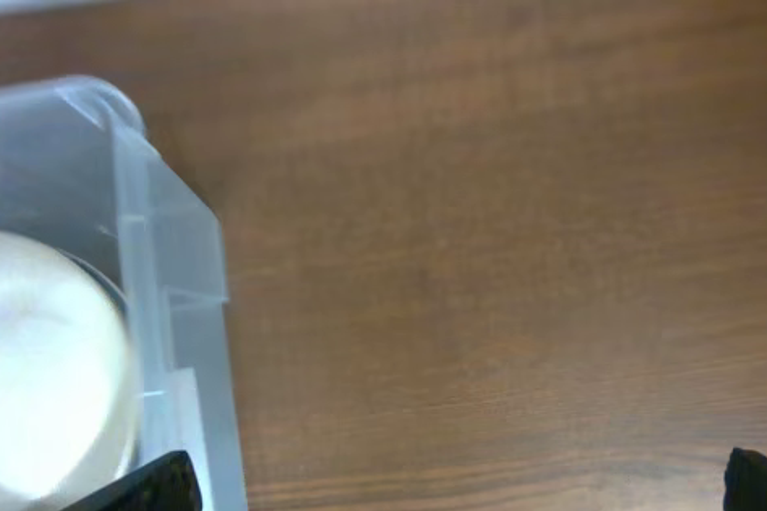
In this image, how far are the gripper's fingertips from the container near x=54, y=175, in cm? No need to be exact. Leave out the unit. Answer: 32
